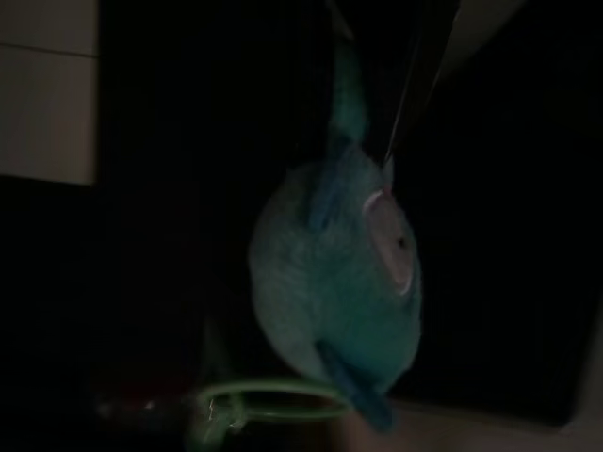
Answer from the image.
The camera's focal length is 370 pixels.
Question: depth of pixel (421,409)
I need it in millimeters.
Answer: 818 mm, roughly.

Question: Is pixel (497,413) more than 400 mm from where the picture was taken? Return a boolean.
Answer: true

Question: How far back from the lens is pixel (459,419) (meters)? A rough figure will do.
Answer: Close to 0.82 m.

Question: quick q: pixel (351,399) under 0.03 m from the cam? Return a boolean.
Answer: false

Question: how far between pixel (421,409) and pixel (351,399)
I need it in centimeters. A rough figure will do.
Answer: That's roughly 87 cm.

